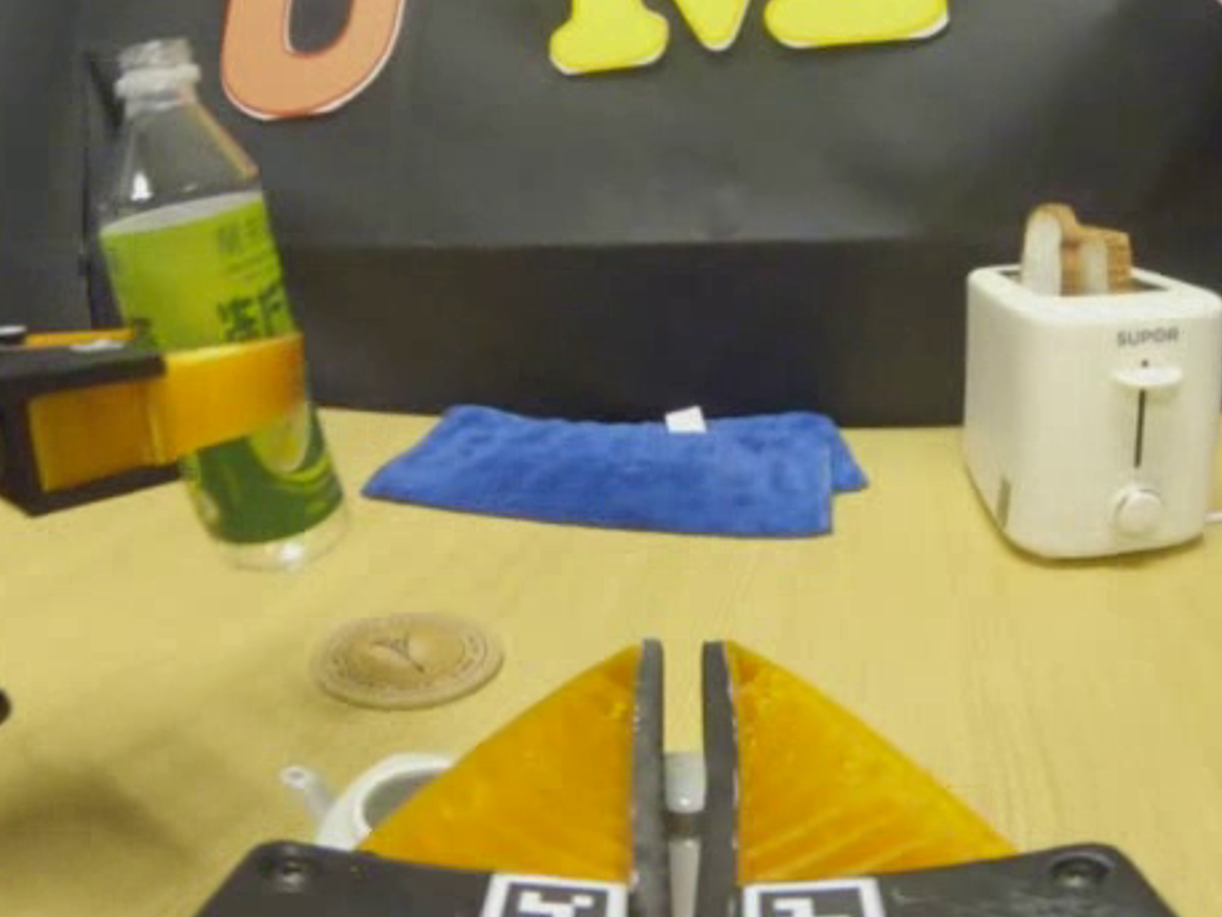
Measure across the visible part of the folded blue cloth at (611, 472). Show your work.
True size ≈ 37.9 cm
Opposite edges: (381, 469), (865, 477)
Size in the image = √((865 - 381)² + (477 - 469)²) = 484 px
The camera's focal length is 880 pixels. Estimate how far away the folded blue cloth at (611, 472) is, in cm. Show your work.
Depth = focal length × true size / size in the image = 880 × 37.9 / 484 = 68.9 cm
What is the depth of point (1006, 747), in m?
0.294
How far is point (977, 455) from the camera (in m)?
0.582
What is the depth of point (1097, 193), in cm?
62.8
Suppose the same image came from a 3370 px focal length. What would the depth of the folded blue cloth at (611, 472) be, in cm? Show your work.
Depth = focal length × true size / size in the image = 3370 × 37.9 / 484 = 263.9 cm
